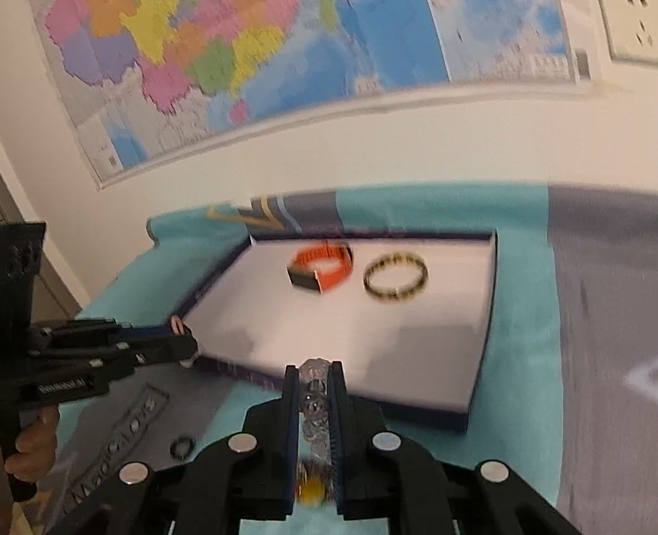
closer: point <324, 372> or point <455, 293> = Point <324, 372>.
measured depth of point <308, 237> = 0.403 m.
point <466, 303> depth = 0.278 m.
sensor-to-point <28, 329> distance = 0.176 m.
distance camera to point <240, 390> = 0.274 m.
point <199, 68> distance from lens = 0.411 m.
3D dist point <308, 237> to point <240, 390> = 0.195 m.
